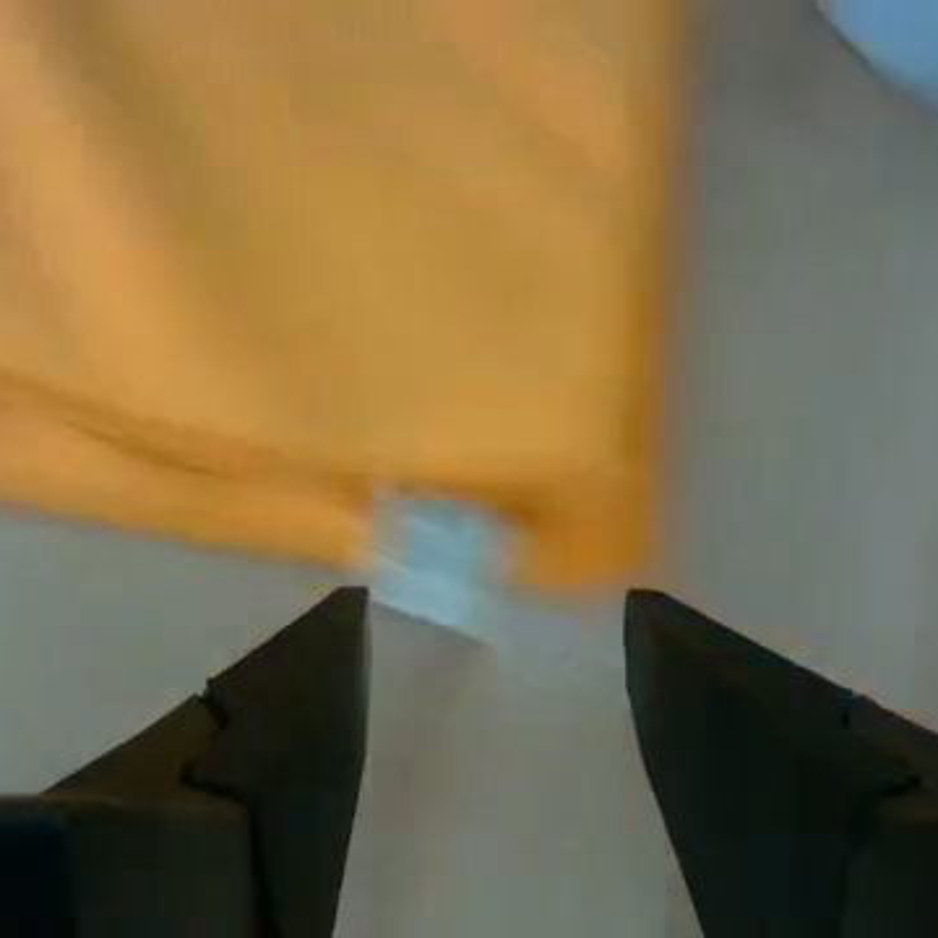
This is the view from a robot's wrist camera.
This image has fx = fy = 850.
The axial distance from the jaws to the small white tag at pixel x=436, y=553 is 1.7 inches.
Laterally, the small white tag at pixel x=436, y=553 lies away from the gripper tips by 0.3 inches to the left.
